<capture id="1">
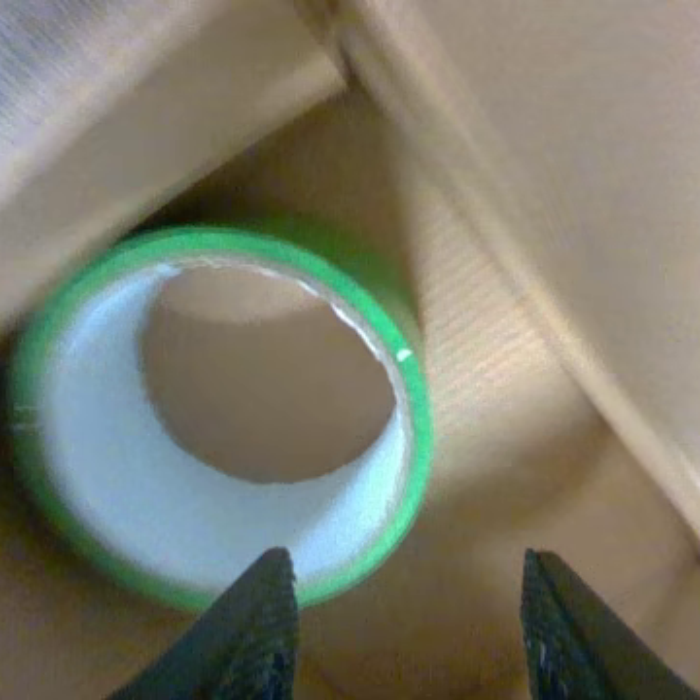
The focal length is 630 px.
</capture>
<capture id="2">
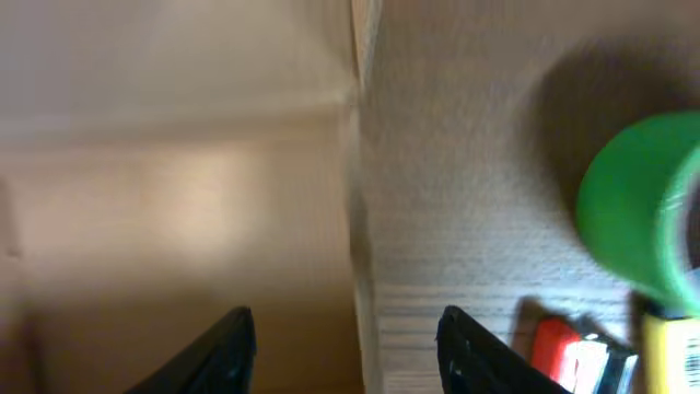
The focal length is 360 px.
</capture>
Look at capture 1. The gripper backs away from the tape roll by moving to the right.
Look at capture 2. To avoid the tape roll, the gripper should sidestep left.
